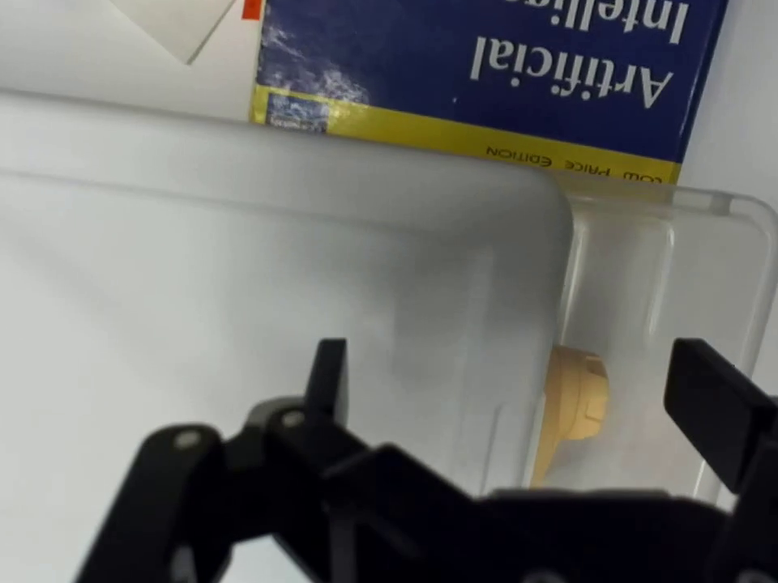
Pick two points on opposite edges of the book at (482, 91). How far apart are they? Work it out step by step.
True size ≈ 18.1 cm
Edges: (254, 91), (701, 91)
Apparent size = 701 - 254 = 447 px
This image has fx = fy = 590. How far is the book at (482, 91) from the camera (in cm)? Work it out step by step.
Depth = focal length * true size / apparent size = 590 * 18.1 / 447 = 23.9 cm
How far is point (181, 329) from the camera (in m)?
0.187
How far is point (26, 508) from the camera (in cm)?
20.1
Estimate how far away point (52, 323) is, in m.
0.186
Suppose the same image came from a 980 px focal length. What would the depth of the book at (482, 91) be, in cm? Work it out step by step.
Depth = focal length * true size / apparent size = 980 * 18.1 / 447 = 39.7 cm
